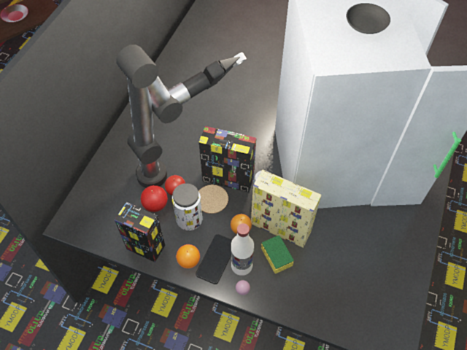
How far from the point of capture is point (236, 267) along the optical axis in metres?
1.406

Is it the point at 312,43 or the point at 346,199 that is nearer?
the point at 312,43

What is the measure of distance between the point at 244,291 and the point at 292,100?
0.530 meters

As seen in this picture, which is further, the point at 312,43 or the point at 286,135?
the point at 286,135

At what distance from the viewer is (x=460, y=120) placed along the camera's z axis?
1.221 meters

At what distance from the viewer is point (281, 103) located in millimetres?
1538

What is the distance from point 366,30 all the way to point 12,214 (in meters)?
1.077

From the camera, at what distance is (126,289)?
210.6cm

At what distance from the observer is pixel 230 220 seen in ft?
5.034

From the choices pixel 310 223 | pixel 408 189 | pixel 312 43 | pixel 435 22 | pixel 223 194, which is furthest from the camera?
pixel 223 194

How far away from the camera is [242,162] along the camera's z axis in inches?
57.40

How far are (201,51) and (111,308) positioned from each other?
42.82 inches

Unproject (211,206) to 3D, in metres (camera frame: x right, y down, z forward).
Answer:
(-0.066, 0.097, 1.556)

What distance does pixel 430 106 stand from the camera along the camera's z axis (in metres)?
1.172

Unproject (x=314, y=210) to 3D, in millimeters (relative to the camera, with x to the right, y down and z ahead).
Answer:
(209, 92, 1315)

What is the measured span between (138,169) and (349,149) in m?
0.663

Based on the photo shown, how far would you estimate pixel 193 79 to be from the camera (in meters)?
1.400
